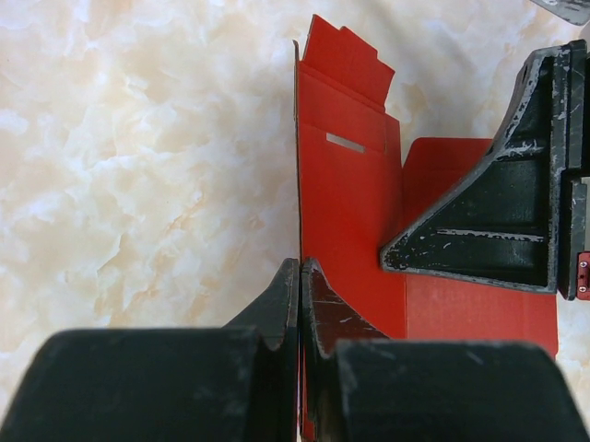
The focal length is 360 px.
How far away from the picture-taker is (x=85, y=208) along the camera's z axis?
0.718 ft

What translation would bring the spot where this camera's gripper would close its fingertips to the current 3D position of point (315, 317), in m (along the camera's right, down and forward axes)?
(0.003, 0.004, -0.064)

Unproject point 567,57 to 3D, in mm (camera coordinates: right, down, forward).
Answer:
(101, -62, 134)

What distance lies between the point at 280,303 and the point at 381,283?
12.2 cm

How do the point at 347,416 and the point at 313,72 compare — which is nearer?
the point at 347,416

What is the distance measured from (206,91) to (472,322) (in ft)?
0.73

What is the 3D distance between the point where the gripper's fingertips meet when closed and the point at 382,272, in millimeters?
74

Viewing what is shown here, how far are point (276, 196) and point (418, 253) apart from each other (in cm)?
9.3

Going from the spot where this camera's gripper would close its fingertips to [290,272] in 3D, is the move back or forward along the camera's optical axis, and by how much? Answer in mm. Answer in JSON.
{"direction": "back", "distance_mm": 24}

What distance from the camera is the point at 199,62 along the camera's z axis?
0.23 m

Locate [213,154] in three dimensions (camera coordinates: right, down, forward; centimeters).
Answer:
(-5.4, -4.3, 22.7)

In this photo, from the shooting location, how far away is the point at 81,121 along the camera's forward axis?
222mm

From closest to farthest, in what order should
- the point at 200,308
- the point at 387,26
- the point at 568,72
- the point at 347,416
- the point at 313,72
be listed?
the point at 347,416 → the point at 568,72 → the point at 313,72 → the point at 200,308 → the point at 387,26

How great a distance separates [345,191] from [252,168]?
0.234 feet

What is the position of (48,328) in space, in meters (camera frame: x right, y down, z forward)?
(-0.150, 0.064, 0.213)

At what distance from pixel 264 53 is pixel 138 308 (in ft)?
0.59

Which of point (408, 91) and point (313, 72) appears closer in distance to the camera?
point (313, 72)

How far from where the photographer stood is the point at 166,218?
22.2cm

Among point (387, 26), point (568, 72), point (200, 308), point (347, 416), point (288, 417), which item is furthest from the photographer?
point (387, 26)

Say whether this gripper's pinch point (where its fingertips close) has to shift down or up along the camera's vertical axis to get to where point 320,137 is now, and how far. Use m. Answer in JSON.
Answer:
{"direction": "up", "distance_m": 0.059}

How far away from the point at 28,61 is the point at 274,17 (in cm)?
15.7

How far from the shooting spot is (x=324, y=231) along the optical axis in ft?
0.57

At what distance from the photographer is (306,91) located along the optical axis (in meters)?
0.17

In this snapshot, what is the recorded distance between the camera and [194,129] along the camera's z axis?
0.23 metres

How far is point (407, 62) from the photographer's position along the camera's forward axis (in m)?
0.24

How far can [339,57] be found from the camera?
178mm

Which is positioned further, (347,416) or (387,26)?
(387,26)
